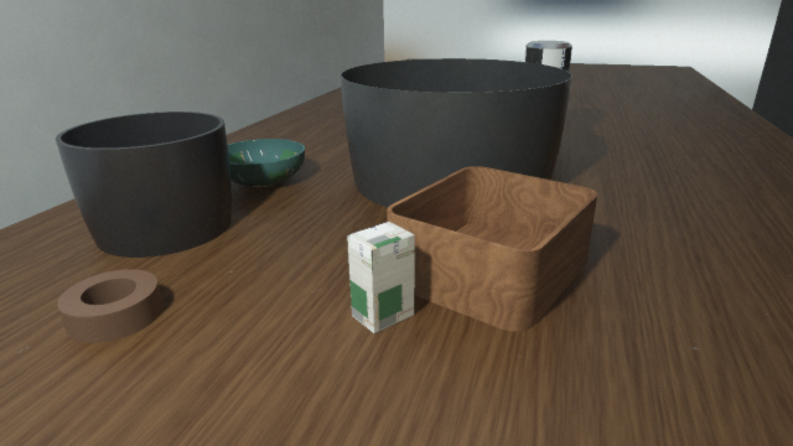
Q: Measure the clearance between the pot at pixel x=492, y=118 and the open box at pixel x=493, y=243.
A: Approximately 0.013m.
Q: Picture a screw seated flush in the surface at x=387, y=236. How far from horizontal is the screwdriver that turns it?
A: Approximately 89°.
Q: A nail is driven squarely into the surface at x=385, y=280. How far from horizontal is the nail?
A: Approximately 0°.
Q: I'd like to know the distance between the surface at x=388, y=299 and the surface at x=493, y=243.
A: Approximately 0.071m.
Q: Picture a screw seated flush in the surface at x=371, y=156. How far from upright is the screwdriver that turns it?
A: Approximately 84°.
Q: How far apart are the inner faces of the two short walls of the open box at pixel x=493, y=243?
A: Approximately 0.121m.
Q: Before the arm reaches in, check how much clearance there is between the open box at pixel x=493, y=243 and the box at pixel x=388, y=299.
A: Approximately 0.014m.
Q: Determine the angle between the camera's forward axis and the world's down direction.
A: Approximately 66°.
